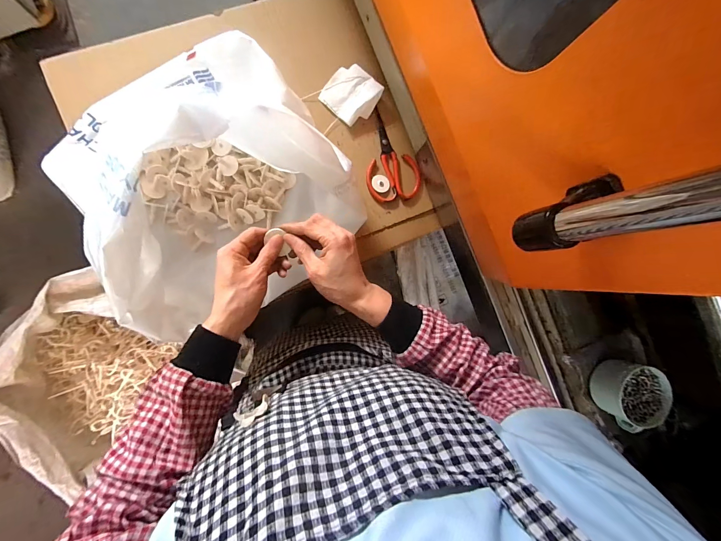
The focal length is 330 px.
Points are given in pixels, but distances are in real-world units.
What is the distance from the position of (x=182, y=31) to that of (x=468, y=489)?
801mm

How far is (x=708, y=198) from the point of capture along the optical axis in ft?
0.621

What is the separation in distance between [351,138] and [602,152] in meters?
0.496

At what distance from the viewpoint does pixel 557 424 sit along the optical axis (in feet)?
0.983

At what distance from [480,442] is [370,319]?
17.8 cm

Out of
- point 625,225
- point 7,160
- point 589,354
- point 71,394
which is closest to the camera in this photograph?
point 625,225

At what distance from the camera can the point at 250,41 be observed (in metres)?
0.541

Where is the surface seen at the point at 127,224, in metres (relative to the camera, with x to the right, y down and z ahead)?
(-0.282, -0.055, 0.396)

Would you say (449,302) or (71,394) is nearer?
(71,394)

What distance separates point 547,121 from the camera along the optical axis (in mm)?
283

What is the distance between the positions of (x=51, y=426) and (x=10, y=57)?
1.259m

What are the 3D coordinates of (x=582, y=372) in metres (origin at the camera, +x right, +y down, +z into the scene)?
(0.400, 0.184, 0.590)

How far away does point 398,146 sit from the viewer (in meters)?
0.675

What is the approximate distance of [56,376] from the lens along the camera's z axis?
1.056m

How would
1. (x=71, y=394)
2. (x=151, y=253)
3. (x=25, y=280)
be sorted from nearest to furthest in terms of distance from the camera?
(x=151, y=253) → (x=71, y=394) → (x=25, y=280)

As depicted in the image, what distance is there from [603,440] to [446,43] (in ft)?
1.426

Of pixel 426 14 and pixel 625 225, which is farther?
pixel 426 14

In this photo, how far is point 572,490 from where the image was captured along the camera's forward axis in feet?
0.711

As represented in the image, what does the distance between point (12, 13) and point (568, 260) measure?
62.88 inches

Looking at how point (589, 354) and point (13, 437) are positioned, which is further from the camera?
point (13, 437)

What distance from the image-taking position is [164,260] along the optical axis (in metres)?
0.573

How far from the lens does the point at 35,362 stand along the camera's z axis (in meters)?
1.012

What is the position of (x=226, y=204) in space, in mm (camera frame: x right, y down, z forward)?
(-247, -122, 602)
